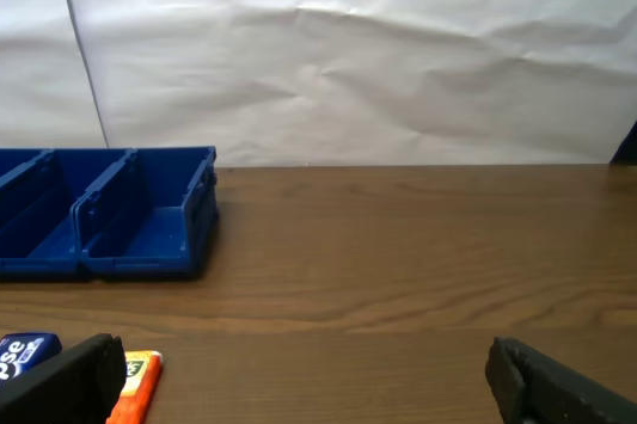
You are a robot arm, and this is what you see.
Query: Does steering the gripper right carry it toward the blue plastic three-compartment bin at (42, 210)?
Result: No.
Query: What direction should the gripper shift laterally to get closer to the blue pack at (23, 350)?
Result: left
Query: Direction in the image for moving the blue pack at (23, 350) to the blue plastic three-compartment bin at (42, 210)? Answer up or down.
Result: up
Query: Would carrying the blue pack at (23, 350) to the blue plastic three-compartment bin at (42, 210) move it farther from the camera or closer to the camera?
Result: farther
